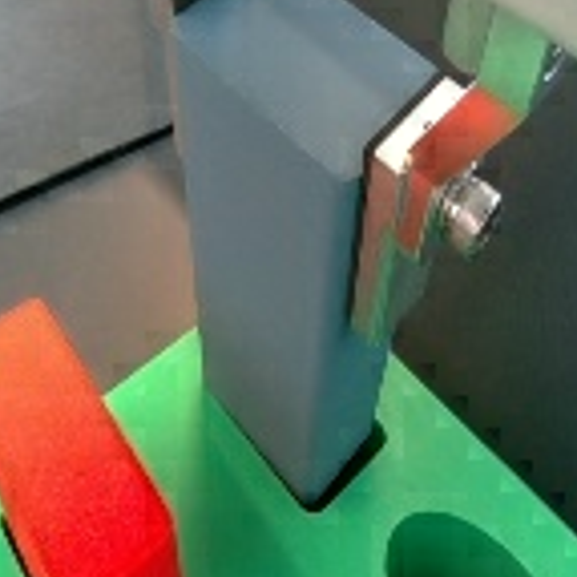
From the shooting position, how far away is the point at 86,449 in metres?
0.128

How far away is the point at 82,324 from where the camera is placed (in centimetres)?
28.6

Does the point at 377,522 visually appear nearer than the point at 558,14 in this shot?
No

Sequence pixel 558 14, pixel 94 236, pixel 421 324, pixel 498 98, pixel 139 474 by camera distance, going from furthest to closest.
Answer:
pixel 94 236 → pixel 421 324 → pixel 139 474 → pixel 498 98 → pixel 558 14

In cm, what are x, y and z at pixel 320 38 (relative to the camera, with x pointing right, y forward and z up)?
(0.6, 12.4, 3.6)

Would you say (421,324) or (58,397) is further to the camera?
(421,324)

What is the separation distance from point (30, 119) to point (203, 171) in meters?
0.235

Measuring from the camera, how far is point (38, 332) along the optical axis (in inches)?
5.75

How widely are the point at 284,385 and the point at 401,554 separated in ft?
0.206

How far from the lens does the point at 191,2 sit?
0.128 metres

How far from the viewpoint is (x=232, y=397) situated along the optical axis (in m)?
0.189

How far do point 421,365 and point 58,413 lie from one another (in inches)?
6.97

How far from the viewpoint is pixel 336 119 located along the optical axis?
114 mm

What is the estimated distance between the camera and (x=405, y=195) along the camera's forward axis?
0.361ft

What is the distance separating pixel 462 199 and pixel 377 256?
0.77 inches

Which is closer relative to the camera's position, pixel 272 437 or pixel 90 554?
pixel 90 554

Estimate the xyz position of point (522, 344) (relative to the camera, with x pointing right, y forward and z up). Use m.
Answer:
(0.087, 0.236, -0.016)

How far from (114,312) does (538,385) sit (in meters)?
0.183

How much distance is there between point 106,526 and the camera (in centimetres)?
11.9

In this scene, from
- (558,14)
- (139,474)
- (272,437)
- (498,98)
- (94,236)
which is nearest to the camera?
(558,14)

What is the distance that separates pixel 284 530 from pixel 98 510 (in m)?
0.069

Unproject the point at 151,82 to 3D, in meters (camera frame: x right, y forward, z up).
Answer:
(-0.080, 0.368, 0.090)

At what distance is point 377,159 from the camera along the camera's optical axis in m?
0.109
